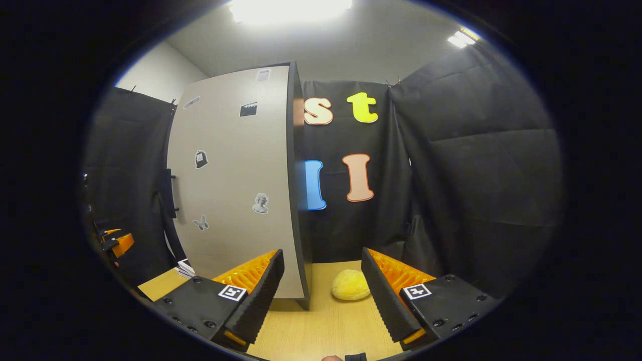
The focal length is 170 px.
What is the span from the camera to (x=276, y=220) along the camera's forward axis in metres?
0.306

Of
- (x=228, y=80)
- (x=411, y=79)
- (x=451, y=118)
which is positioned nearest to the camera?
(x=228, y=80)

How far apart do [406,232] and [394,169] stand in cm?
36.5

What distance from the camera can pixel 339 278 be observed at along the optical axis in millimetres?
454

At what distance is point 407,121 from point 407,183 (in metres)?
0.366

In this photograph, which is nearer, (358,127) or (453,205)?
(453,205)

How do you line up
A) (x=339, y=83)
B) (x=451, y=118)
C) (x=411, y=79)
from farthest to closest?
(x=339, y=83), (x=411, y=79), (x=451, y=118)

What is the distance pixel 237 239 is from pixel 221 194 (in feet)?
0.370

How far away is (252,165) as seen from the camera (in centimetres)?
29.2

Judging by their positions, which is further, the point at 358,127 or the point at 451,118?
the point at 358,127

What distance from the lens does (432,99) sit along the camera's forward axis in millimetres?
503

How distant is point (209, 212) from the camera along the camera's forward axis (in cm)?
28.7

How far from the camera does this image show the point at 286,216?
0.310 meters

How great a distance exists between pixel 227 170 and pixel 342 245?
0.704 m

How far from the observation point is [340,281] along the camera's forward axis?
436mm

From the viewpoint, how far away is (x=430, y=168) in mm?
580

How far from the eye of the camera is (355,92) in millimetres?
830

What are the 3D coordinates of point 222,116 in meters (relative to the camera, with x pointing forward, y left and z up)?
(0.282, 0.221, 0.169)

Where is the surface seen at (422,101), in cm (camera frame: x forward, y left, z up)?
(57.0, -47.7, 44.4)

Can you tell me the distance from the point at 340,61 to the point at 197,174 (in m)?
1.217

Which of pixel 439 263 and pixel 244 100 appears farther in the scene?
pixel 439 263

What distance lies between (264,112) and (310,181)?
1.613ft

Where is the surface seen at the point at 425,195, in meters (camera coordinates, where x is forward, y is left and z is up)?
(0.613, -0.459, -0.058)
